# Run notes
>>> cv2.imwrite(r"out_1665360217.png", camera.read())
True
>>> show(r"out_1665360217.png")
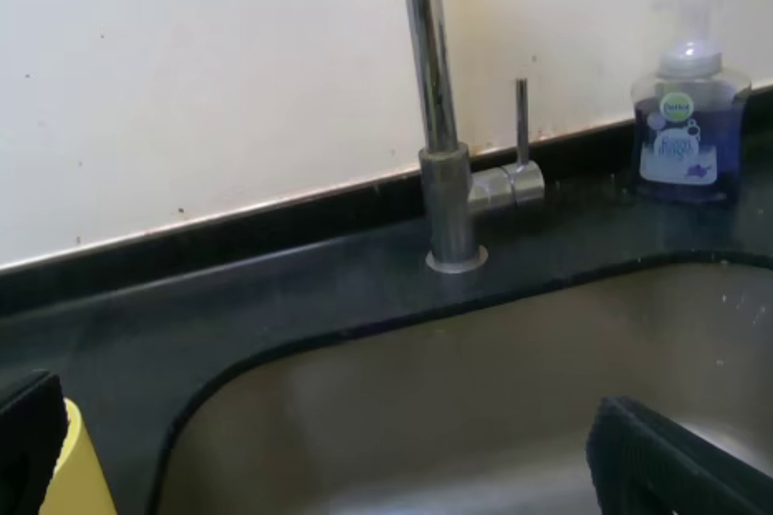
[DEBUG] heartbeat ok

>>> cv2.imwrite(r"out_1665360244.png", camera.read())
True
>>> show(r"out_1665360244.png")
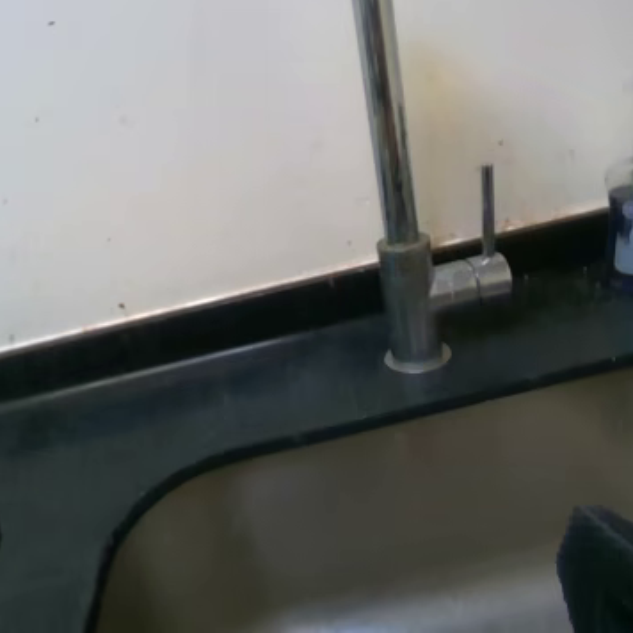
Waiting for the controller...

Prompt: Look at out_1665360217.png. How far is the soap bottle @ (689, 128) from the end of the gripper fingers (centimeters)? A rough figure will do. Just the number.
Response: 41

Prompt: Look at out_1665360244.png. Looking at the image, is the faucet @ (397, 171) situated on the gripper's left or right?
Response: right

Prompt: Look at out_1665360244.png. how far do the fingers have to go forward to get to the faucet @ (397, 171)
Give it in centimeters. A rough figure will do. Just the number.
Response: 28

